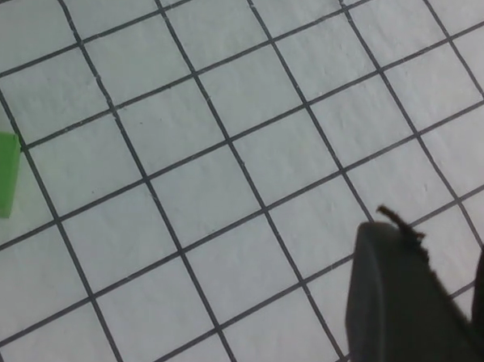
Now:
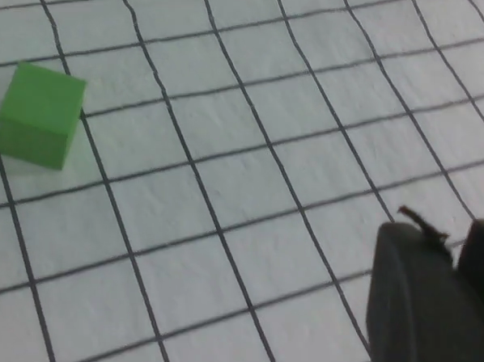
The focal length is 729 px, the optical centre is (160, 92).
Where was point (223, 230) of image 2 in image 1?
[185, 250]
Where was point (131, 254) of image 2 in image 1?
[92, 296]
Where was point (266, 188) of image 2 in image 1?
[227, 192]
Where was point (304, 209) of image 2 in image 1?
[268, 208]
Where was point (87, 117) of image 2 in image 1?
[30, 148]
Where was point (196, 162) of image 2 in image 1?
[151, 178]
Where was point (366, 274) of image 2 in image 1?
[334, 270]
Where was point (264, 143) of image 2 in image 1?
[222, 140]
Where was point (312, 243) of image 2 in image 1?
[278, 244]
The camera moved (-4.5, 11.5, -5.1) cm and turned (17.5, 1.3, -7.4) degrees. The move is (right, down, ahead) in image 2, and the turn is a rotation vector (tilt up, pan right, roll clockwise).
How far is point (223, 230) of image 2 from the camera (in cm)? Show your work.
Match in image 1: (185, 250)
Lens distortion: small
With the camera's turn undone = (185, 250) rotated by (-17.5, -1.3, 7.4) degrees = (132, 509)
Parallax in y = 509 - 230 = 279 px
Pixels from centre = 509 - 92 = 417 px
Depth = (focal length · move down - pixels from centre · move ahead) / parallax = (729 · 11.5 - 417 · (-5.1)) / 279 = (8383.5 - (-2126.7)) / 279 = 10510.2 / 279 = 37.7 cm
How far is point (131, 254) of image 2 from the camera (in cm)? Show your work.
Match in image 1: (92, 296)
Lens distortion: small
With the camera's turn undone = (92, 296) rotated by (-17.5, -1.3, 7.4) degrees = (18, 554)
Parallax in y = 554 - 254 = 300 px
Pixels from centre = 554 - 92 = 462 px
Depth = (focal length · move down - pixels from centre · move ahead) / parallax = (729 · 11.5 - 462 · (-5.1)) / 300 = (8383.5 - (-2356.2)) / 300 = 10739.7 / 300 = 35.8 cm
